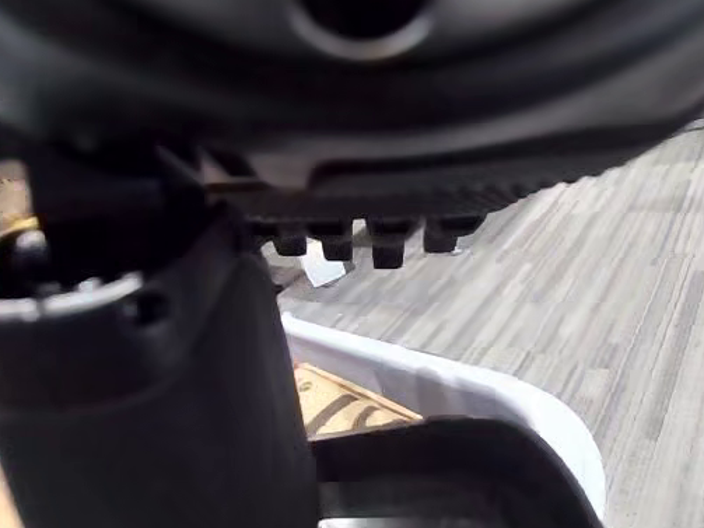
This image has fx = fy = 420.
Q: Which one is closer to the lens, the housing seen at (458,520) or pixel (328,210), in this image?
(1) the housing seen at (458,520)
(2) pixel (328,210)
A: 2
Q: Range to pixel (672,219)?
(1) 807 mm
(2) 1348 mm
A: 2
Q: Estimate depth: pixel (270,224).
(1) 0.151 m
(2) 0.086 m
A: 2
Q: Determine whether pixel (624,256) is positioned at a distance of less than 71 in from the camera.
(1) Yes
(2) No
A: 1
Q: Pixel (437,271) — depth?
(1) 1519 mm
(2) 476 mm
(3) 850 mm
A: 1
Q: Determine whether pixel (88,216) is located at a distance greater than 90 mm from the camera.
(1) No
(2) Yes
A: 1
